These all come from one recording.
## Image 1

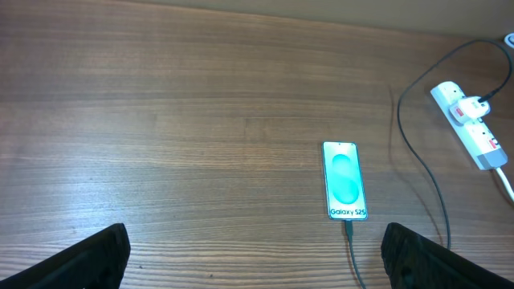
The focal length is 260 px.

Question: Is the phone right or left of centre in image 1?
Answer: right

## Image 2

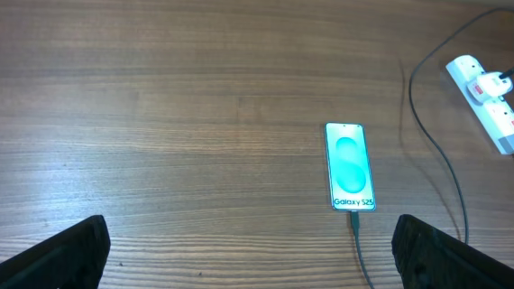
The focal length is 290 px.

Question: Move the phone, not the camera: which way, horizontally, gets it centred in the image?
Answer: left

